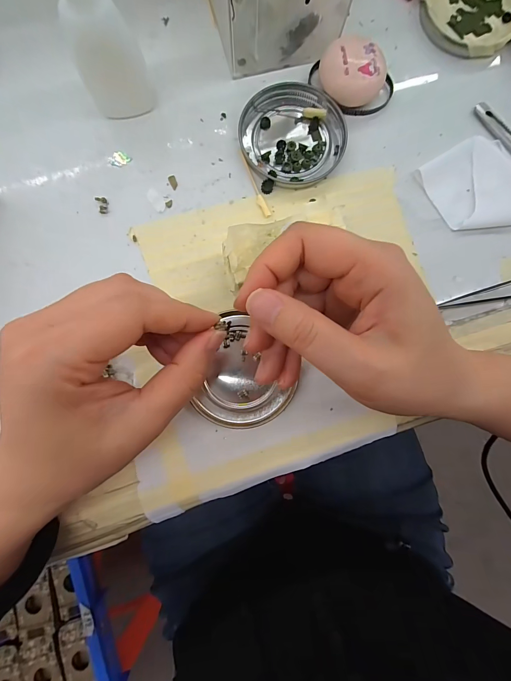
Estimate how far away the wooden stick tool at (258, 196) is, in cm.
23.0
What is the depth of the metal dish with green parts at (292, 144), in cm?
23.2
